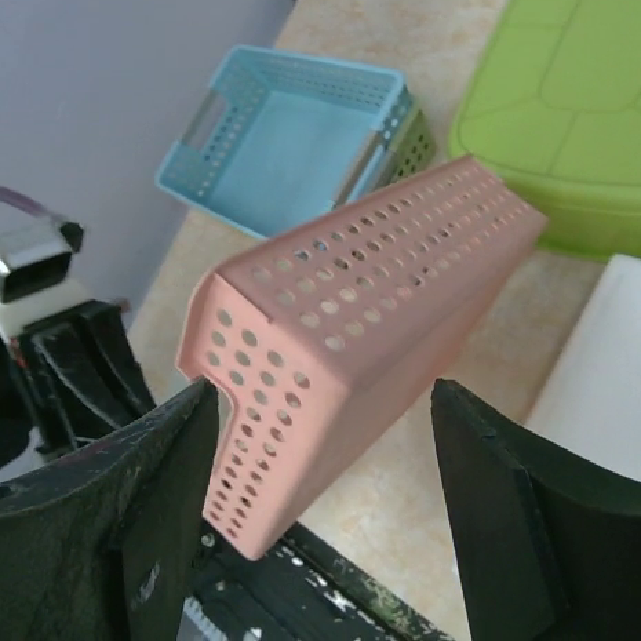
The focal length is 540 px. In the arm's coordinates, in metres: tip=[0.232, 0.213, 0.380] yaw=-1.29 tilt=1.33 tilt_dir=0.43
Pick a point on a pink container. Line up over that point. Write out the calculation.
Pink container: pixel (324, 327)
Going straight down, the gripper lands at: (539, 488)
Error right in the picture ≈ -0.044 m
Error up in the picture ≈ 0.051 m
Picture right, in the arm's axes = (cos(yaw), sin(yaw)) = (cos(-1.29), sin(-1.29)) = (0.277, -0.961)
Picture up, in the arm's axes = (-sin(yaw), cos(yaw)) = (0.961, 0.277)
Move = error right · picture right + error up · picture up = -0.044 · (0.277, -0.961) + 0.051 · (0.961, 0.277) = (0.037, 0.056) m
Target = tip + move = (0.232, 0.213) + (0.037, 0.056) = (0.269, 0.269) m
Distance to move = √(0.037² + 0.056²) = 0.067 m
Already lined up (within 0.02 m)? 0.067 ≥ 0.02, so no
